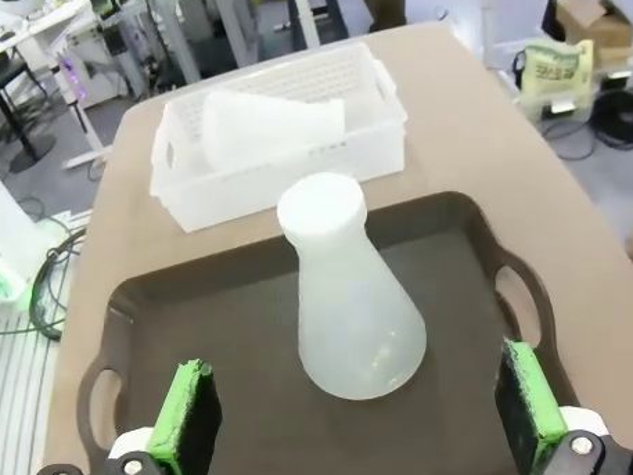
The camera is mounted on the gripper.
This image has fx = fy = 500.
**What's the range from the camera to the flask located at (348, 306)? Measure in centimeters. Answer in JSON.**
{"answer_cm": 32.0}

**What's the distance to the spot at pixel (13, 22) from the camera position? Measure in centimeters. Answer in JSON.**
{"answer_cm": 198.7}

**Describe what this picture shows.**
A gripper with green-edged fingers is over a dark tray holding a translucent white flask, with a white basket containing a similar flask behind it on a tan table in a cluttered room.

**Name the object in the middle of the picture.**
It is a translucent white flask-shaped container.

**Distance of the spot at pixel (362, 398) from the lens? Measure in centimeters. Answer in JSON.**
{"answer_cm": 37.9}

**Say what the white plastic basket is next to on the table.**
The white plastic basket is next to a dark tray with handles.

